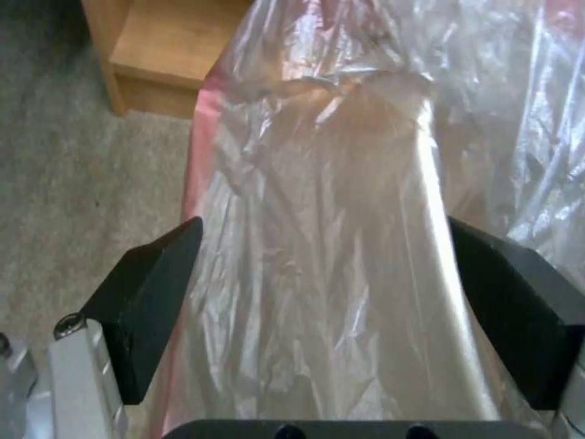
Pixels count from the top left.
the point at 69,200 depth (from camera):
35 cm.
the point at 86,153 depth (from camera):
38 cm.
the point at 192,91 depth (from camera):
40 cm.
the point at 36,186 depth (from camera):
35 cm.
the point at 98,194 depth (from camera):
36 cm.
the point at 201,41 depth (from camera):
42 cm.
